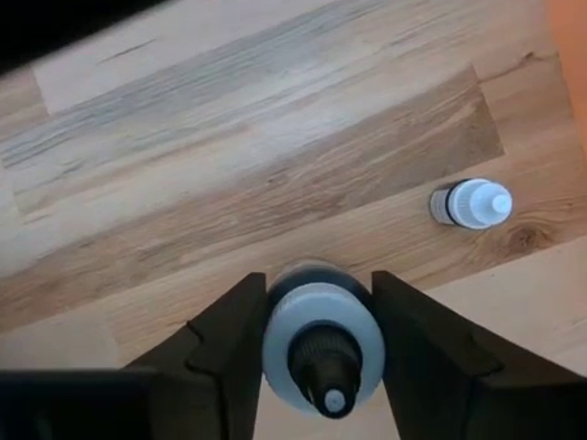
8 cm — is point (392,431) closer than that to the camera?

no

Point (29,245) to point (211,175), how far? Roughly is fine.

about 9 cm

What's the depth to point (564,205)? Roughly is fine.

about 18 cm

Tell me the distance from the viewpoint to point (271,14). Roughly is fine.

about 18 cm

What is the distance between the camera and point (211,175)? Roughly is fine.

about 19 cm

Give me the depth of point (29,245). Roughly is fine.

about 19 cm

